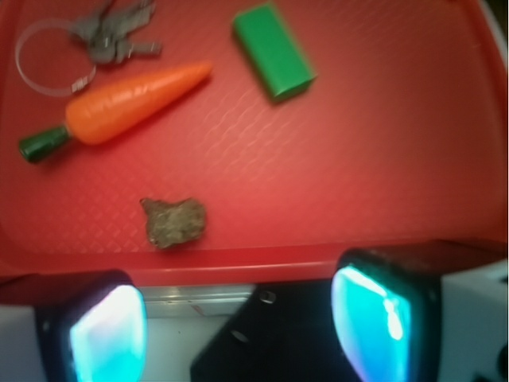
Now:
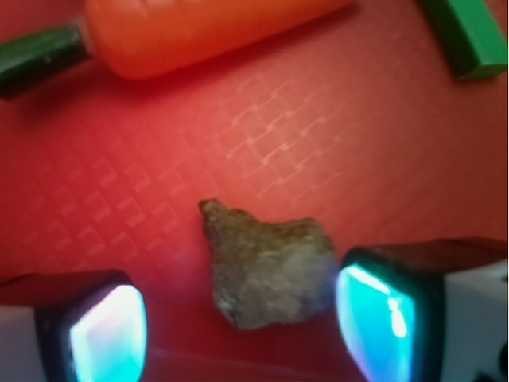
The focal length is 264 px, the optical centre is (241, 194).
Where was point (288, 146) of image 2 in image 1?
[180, 164]
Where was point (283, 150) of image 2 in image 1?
[178, 166]
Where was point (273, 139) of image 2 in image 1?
[173, 162]
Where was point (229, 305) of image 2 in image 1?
[153, 239]
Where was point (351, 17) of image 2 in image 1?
[205, 84]
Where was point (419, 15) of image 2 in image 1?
[247, 68]
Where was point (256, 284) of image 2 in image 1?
[160, 228]
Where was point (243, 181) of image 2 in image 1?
[162, 185]
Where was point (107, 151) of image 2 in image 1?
[94, 185]
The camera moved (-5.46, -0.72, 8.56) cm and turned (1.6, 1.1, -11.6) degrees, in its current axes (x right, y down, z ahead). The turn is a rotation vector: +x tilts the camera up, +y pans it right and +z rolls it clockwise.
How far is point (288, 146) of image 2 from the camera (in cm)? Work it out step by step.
In image 1: (180, 164)
Lens distortion: small
Corrected for the turn = (180, 164) rotated by (-1.6, -1.1, 11.6) degrees = (181, 159)
Disparity in x = 181 - 288 = -107 px
Pixels from centre = 181 - 241 = -60 px
Depth = (focal length * move right - pixels from centre * move ahead) / disparity = (264 * (-5.46) - (-60) * 8.56) / (-107) = (-1441.44 - (-513.6)) / (-107) = -927.84 / (-107) = 8.7 cm
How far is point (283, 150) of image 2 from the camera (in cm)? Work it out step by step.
In image 1: (178, 166)
Lens distortion: small
Corrected for the turn = (178, 166) rotated by (-1.6, -1.1, 11.6) degrees = (179, 161)
Disparity in x = 179 - 283 = -104 px
Pixels from centre = 179 - 241 = -62 px
Depth = (focal length * move right - pixels from centre * move ahead) / disparity = (264 * (-5.46) - (-62) * 8.56) / (-104) = (-1441.44 - (-530.72)) / (-104) = -910.72 / (-104) = 8.8 cm
